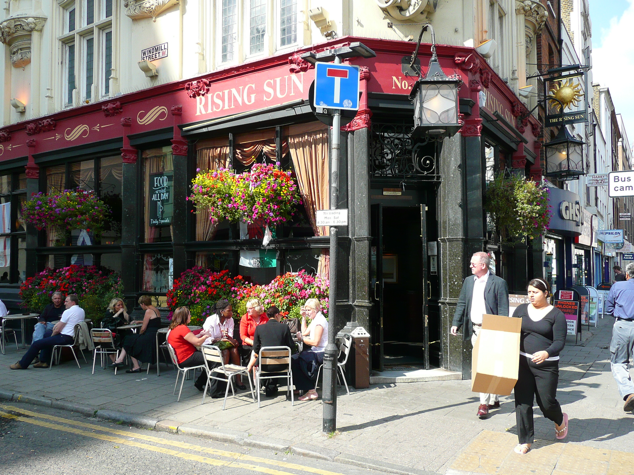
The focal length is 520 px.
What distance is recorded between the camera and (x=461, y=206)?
8.84 metres

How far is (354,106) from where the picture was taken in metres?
6.34

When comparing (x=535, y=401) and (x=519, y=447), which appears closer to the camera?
(x=519, y=447)

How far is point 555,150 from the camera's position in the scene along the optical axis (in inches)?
579

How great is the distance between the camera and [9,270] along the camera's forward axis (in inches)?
580

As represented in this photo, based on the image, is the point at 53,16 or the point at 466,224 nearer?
the point at 466,224

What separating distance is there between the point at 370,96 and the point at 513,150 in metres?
5.32

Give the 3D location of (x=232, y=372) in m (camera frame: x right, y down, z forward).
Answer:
(-1.17, 1.87, 7.18)

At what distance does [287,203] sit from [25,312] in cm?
878

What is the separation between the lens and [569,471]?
15.8ft

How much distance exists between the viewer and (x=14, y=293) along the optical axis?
14.2m

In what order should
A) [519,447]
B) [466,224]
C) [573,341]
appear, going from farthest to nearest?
[573,341]
[466,224]
[519,447]

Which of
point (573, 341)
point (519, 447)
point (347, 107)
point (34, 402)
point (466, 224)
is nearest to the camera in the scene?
point (519, 447)

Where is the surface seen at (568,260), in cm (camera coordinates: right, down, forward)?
(950, 88, 1996)

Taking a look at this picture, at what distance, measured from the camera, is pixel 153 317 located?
31.0 feet

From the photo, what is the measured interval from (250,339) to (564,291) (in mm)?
8960

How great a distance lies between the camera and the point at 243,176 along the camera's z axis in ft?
30.5

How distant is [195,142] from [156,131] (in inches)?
38.0

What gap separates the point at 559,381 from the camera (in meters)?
8.62

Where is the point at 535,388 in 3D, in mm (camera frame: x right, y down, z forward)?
(2202, 1521, 5321)

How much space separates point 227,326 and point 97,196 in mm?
5952

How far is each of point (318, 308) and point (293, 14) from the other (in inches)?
224

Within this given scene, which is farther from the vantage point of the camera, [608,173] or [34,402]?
[608,173]
